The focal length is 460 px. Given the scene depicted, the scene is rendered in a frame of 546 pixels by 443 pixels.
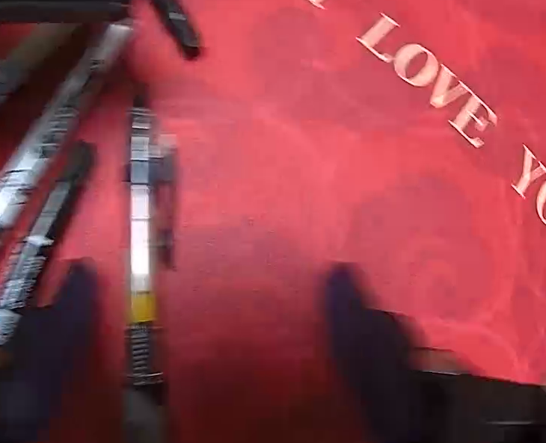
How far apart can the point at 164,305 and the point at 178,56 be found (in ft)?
0.259

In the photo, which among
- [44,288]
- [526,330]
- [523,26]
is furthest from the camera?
[523,26]

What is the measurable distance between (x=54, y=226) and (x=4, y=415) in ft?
0.209

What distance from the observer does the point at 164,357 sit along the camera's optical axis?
0.121 metres

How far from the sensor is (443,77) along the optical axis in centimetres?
15.4

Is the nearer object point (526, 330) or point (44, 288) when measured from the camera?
point (44, 288)

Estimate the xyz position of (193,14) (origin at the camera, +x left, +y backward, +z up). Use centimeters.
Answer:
(2.6, -14.4, 7.0)

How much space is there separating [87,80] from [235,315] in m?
0.082

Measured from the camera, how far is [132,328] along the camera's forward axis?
116 millimetres

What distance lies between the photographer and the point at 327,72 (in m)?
0.147

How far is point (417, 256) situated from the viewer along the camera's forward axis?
13.8cm

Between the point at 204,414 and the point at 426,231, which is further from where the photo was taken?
the point at 426,231

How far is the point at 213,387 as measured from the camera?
0.122 metres

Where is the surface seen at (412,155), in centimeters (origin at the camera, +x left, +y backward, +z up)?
(-4.6, -14.5, 2.0)

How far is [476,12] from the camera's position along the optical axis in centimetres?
16.4

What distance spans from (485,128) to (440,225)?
4.2cm

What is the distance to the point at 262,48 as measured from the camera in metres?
0.145

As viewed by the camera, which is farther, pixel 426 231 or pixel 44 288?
pixel 426 231

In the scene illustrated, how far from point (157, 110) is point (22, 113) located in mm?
45

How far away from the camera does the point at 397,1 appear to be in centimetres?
15.8

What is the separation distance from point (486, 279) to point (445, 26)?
0.095 metres

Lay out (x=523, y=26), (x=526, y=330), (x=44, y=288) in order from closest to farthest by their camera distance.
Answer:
(x=44, y=288) < (x=526, y=330) < (x=523, y=26)

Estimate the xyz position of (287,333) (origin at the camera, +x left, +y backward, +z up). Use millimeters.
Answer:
(-5, -128, -32)
